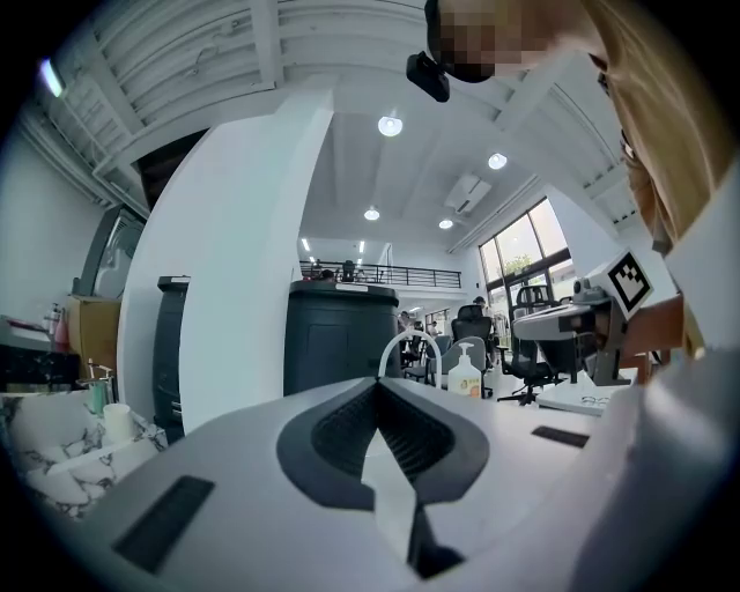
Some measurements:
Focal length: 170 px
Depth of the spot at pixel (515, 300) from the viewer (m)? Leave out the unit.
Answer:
4.59
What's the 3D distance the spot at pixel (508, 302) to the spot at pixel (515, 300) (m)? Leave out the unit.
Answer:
0.26
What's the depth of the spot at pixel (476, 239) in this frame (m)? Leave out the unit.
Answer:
5.71
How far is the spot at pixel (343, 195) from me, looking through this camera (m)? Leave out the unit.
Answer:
5.04
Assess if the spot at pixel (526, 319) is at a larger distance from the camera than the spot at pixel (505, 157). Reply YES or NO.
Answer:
NO.
